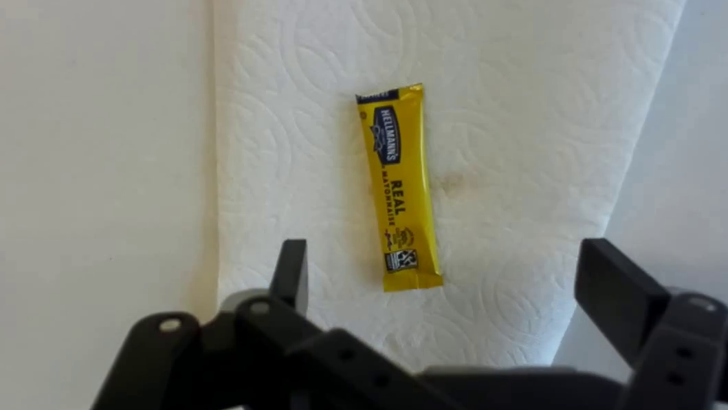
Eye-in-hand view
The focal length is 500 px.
camera to the spot at pixel x=542, y=58 distance pls
[cm]

20.1 cm.

Please tell me the depth of the spot at pixel x=335, y=261 as seen from the camera. [cm]

25.2 cm.

Compare the depth of the spot at pixel x=328, y=128 and the spot at pixel x=702, y=342. Which is farther?

The spot at pixel x=328, y=128.

the depth at the spot at pixel x=687, y=195 (cm)?

23.0 cm.

Where along the depth axis is the spot at pixel x=427, y=303, counting from the camera (cm)?

25.9 cm.

Estimate the distance between the camera and the spot at pixel x=216, y=224. [cm]

25.0 cm.

Measure how far the spot at pixel x=335, y=261 and the spot at pixel x=542, y=58 are from each other. [cm]

13.2 cm.

